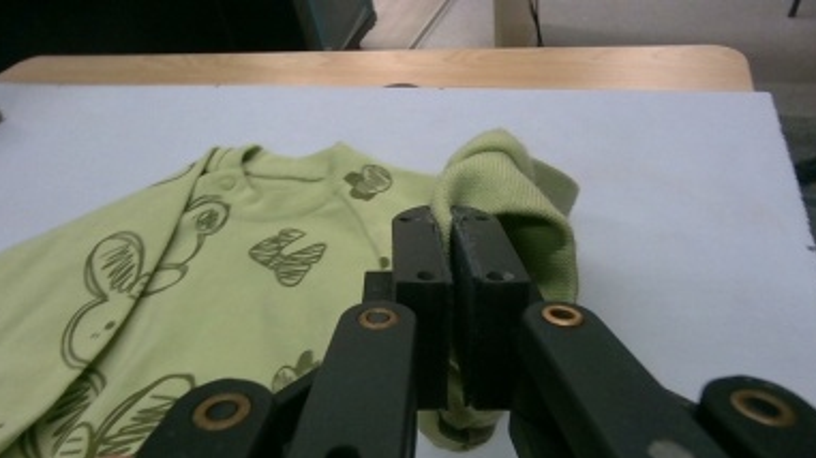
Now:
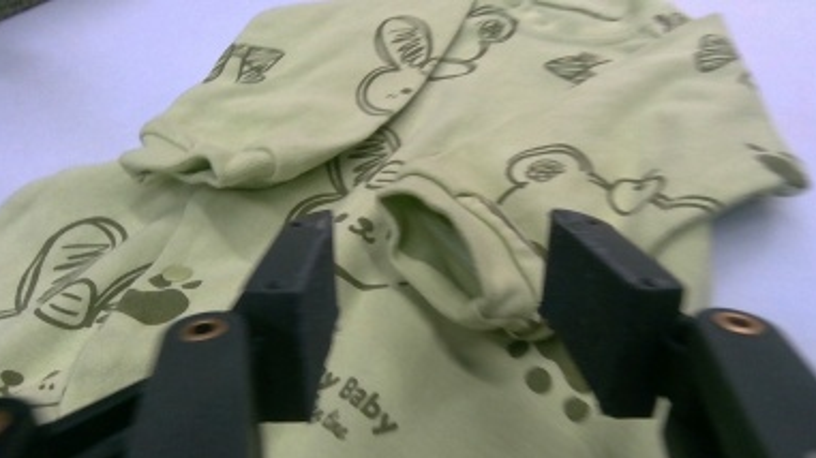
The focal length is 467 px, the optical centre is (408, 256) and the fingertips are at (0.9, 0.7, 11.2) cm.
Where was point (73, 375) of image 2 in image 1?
out of view
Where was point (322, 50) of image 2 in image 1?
[30, 298]
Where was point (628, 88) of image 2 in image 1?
[315, 265]
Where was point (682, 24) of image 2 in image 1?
[371, 176]
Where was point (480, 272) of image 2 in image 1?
out of view
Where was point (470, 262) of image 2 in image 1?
out of view
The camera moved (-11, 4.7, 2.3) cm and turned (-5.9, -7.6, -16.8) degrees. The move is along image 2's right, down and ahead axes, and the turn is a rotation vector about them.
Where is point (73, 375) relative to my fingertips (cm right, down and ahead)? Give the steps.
In image 1: out of view, so can't triangulate
Depth ≈ 12.8 cm
Right of the camera = (x - centre x) × depth / focal length = (73 - 408) × 12.8 / 467 = -9.2 cm
Down from the camera = (y - centre y) × depth / focal length = (375 - 256) × 12.8 / 467 = 3.3 cm
Offset = (right, down, depth) - fingertips = (-9.2, 3.3, 12.8) - (0.9, 0.7, 11.2) = (-10.1, 2.6, 1.6) cm
If I closed now, would that point be between the fingertips? no
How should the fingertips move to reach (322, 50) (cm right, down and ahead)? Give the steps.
In image 1: (30, 298)
Lens distortion: small
Corrected for the turn = (30, 298) rotated by (5.9, 7.6, 16.8) degrees = (130, 156)
Disparity in x = 130 - 322 = -192 px
Pixels from centre = 130 - 408 = -278 px
Depth = (focal length × move right - pixels from centre × move ahead) / disparity = (467 × (-11) - (-278) × 2.3) / (-192) = (-5137 - (-639.4)) / (-192) = -4497.6 / (-192) = 23.4 cm
Right of the camera = (x - centre x) × depth / focal length = (322 - 408) × 23.4 / 467 = -4.3 cm
Down from the camera = (y - centre y) × depth / focal length = (50 - 256) × 23.4 / 467 = -10.3 cm
Offset = (right, down, depth) - fingertips = (-4.3, -10.3, 23.4) - (0.9, 0.7, 11.2) = (-5.2, -11.0, 12.2) cm
If I closed now, would that point be between the fingertips? no
